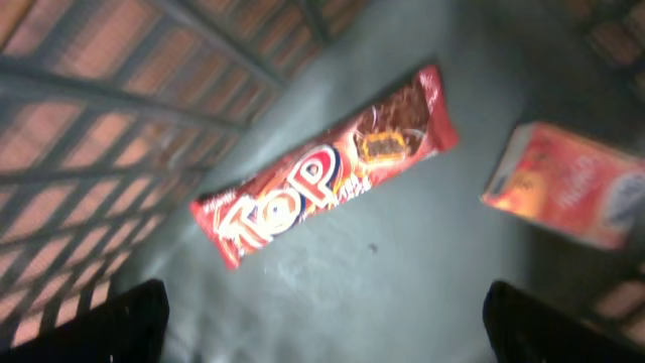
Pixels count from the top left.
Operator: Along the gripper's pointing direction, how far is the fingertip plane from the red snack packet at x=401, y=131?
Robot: 0.124m
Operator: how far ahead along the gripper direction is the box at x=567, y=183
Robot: 0.090m
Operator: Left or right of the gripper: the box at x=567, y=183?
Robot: right
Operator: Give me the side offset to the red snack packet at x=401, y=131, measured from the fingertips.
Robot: 0.048m to the right
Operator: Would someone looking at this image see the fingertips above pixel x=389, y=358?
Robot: yes
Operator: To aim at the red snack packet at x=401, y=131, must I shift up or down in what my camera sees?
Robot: up
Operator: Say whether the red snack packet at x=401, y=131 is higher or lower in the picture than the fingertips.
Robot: higher
